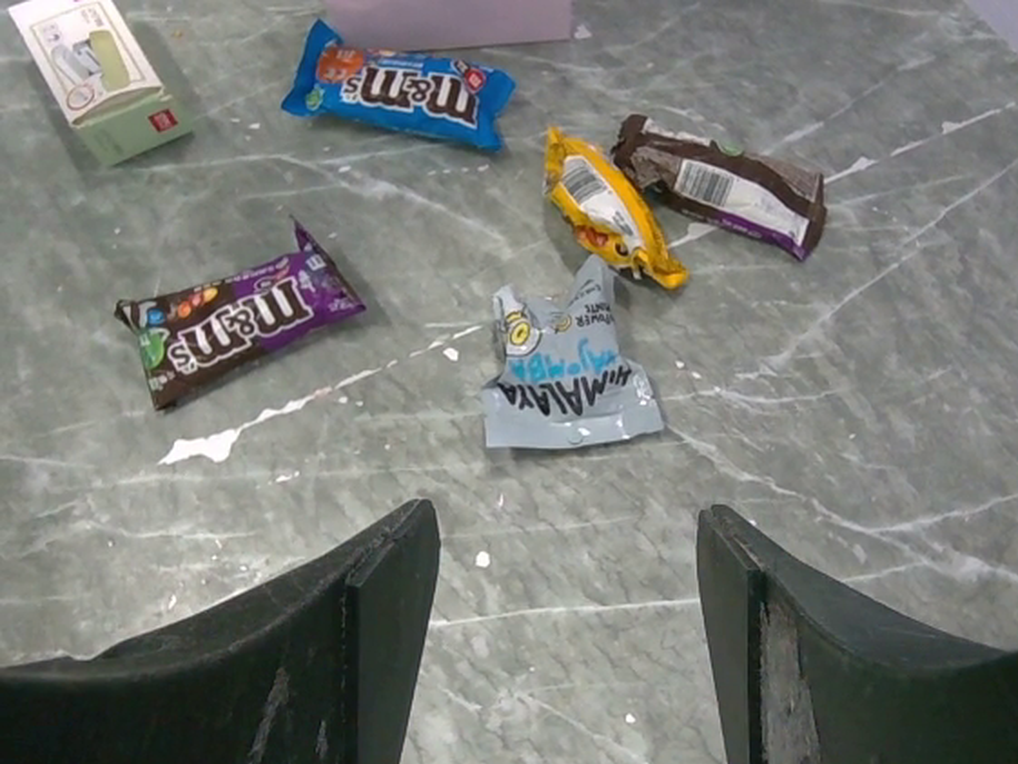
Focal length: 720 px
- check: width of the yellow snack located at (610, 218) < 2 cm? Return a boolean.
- false
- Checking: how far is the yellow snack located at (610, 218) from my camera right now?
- about 37.3 cm
